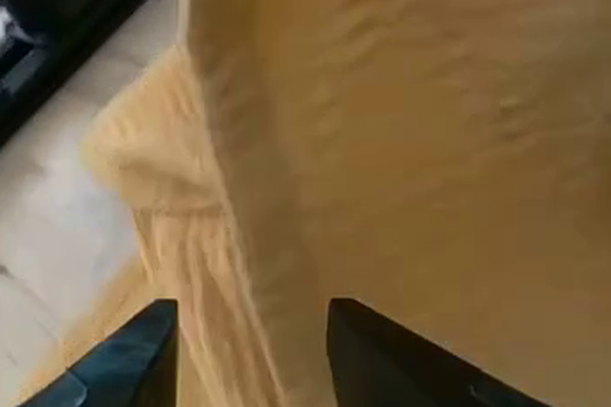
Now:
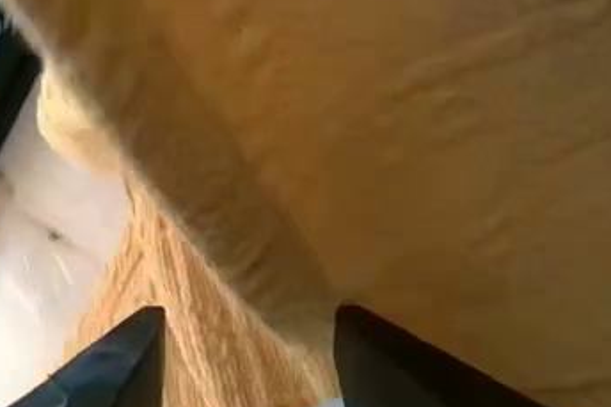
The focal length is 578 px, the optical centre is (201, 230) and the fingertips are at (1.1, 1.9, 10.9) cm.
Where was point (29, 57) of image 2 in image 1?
[17, 115]
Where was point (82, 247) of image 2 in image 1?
[25, 286]
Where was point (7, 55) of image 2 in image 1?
out of view
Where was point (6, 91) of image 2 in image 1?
out of view
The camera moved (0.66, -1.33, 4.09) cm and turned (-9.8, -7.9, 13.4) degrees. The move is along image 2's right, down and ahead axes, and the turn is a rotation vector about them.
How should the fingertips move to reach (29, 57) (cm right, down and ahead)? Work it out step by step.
Same point in image 1: (17, 115)
Lens distortion: small
Without the rotation = (17, 115) rotated by (9.8, 7.9, -13.4) degrees = (62, 53)
Shift in x = 62 − 29 = 33 px
Pixels from centre = 62 − 201 = -139 px
Depth = (focal length × move right − pixels from centre × move ahead) ÷ shift = (578 × 0.66 − (-139) × 4.09) ÷ 33 = (381.48 − (-568.51)) ÷ 33 = 949.99 ÷ 33 = 28.8 cm
Right of the camera = (x − centre x) × depth ÷ focal length = (29 − 201) × 28.8 ÷ 578 = -8.6 cm
Down from the camera = (y − centre y) × depth ÷ focal length = (57 − 230) × 28.8 ÷ 578 = -8.6 cm
Offset = (right, down, depth) − fingertips = (-8.6, -8.6, 28.8) − (1.1, 1.9, 10.9) = (-9.7, -10.5, 17.9) cm
Would the fingertips close on that exact spot? no
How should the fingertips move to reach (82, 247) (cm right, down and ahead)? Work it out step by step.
Same point in image 1: (25, 286)
Lens distortion: small
Without the rotation = (25, 286) rotated by (9.8, 7.9, -13.4) degrees = (115, 216)
Shift in x = 115 − 82 = 33 px
Pixels from centre = 115 − 201 = -86 px
Depth = (focal length × move right − pixels from centre × move ahead) ÷ shift = (578 × 0.66 − (-86) × 4.09) ÷ 33 = (381.48 − (-351.74)) ÷ 33 = 733.22 ÷ 33 = 22.2 cm
Right of the camera = (x − centre x) × depth ÷ focal length = (82 − 201) × 22.2 ÷ 578 = -4.6 cm
Down from the camera = (y − centre y) × depth ÷ focal length = (247 − 230) × 22.2 ÷ 578 = 0.7 cm
Offset = (right, down, depth) − fingertips = (-4.6, 0.7, 22.2) − (1.1, 1.9, 10.9) = (-5.7, -1.2, 11.3) cm
Would the fingertips close on that exact spot? no
